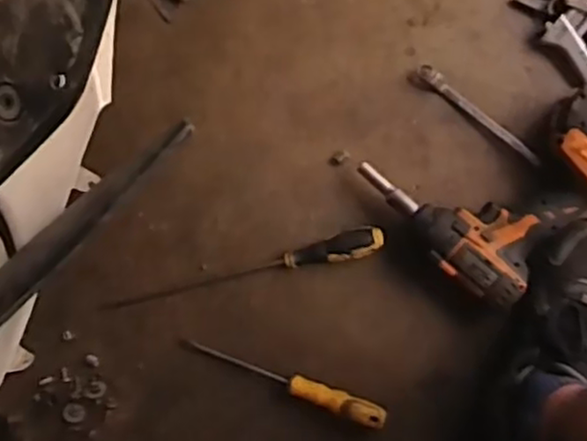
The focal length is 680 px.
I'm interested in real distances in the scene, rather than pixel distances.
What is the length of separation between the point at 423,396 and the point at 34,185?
499 millimetres

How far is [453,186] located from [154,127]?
1.170 ft

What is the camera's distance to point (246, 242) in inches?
31.73

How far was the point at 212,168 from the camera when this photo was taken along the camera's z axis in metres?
0.811

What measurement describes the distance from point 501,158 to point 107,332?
1.665 feet

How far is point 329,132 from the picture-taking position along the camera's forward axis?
0.782m

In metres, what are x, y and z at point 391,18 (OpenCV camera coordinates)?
(0.110, -0.226, 0.768)

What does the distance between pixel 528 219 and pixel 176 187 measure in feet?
1.308

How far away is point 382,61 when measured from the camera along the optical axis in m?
0.770

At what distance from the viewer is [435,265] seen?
721mm

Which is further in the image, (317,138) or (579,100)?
(317,138)

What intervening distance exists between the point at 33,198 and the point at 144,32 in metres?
0.229

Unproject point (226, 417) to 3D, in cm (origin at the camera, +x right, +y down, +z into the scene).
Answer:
(-8.0, 23.5, 81.8)

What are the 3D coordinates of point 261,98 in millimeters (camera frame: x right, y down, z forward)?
(-37, -142, 795)

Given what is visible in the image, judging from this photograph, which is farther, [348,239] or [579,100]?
[348,239]

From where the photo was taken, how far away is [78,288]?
0.839 m

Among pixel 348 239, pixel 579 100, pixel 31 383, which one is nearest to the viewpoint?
pixel 579 100

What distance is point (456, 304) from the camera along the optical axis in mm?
746

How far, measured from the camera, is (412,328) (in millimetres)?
771

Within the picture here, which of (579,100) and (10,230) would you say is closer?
(579,100)

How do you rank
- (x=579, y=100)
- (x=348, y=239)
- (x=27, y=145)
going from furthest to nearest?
(x=348, y=239)
(x=579, y=100)
(x=27, y=145)

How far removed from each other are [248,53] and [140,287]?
1.012 feet

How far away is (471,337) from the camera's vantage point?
0.760 metres
